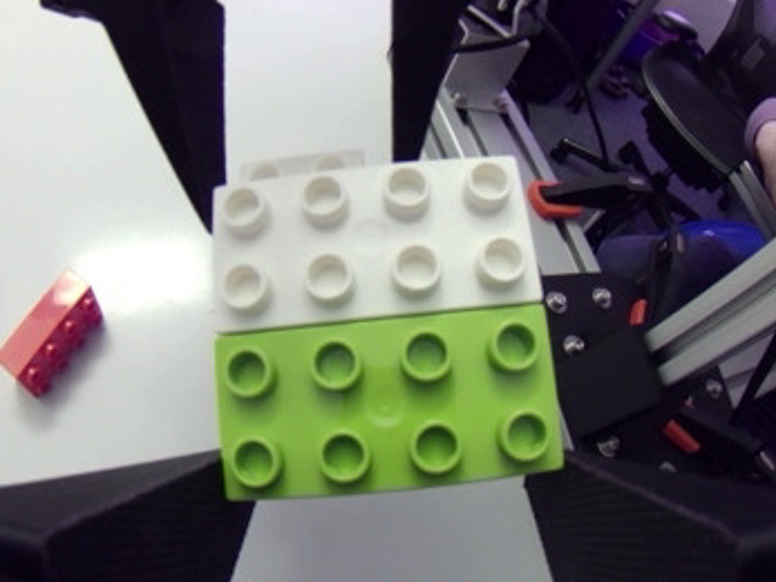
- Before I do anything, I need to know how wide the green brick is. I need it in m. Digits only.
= 0.033
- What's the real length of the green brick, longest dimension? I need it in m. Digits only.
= 0.067
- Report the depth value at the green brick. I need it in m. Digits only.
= 0.097
